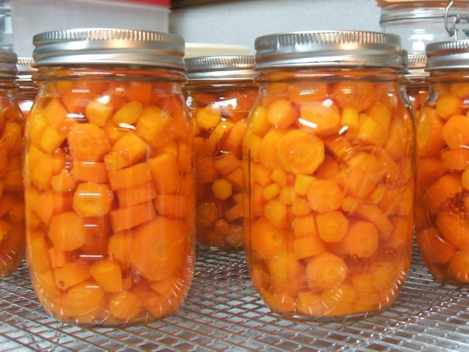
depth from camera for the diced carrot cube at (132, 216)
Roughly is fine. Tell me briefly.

Depth: 0.47 m.

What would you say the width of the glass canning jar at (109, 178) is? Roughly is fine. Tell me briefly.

Probably around 0.08 m.

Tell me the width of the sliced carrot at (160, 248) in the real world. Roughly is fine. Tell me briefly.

It measures about 0.03 m.

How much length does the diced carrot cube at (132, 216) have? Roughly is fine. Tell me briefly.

I'd put the diced carrot cube at (132, 216) at 0.02 m.

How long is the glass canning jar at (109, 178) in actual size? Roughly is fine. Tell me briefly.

Somewhere around 0.14 m.

